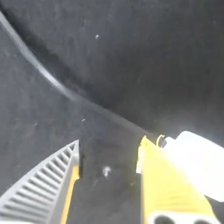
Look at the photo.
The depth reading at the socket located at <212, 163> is 15 cm.
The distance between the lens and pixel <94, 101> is 14 cm.
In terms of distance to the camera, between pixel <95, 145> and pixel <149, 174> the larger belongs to pixel <95, 145>.
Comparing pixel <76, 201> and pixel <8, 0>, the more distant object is pixel <76, 201>.
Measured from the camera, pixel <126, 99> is 14 cm away.
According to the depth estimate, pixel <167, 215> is 8 cm from the camera.
